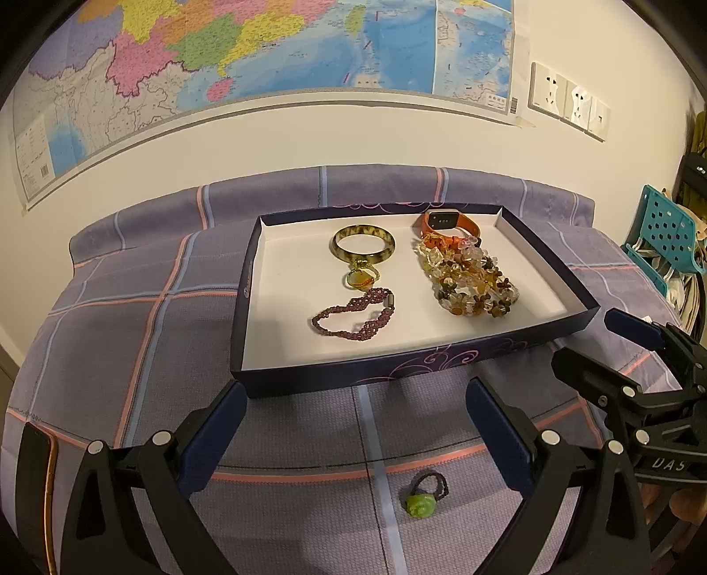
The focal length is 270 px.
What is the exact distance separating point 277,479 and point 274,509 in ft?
0.059

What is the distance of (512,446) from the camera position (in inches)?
2.54

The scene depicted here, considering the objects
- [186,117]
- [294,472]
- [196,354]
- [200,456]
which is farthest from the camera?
[186,117]

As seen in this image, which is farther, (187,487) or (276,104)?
(276,104)

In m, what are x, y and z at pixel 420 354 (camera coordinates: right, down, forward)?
(0.037, 0.028, 0.148)

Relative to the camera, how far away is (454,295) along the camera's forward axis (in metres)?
0.208

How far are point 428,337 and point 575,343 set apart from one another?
5.76 inches

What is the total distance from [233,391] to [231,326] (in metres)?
0.117

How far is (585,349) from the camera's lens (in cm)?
17.7

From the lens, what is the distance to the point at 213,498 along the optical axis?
0.106 metres

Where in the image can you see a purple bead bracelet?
(354, 316)

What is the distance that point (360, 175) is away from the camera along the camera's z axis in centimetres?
33.5

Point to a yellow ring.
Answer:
[360,277]

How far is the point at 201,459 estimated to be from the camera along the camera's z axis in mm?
61

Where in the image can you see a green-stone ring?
(422, 498)

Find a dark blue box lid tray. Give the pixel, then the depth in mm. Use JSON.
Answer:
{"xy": [309, 376], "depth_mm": 145}

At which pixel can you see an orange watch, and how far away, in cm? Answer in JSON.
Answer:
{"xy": [446, 224], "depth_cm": 29.1}

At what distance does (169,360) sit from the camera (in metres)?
0.167

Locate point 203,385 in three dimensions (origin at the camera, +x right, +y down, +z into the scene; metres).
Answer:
(-0.102, 0.054, 0.157)

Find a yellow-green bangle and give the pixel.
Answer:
(363, 243)

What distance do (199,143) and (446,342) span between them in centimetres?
38.0

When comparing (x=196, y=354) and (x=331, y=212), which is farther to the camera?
(x=331, y=212)

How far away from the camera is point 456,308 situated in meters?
0.203
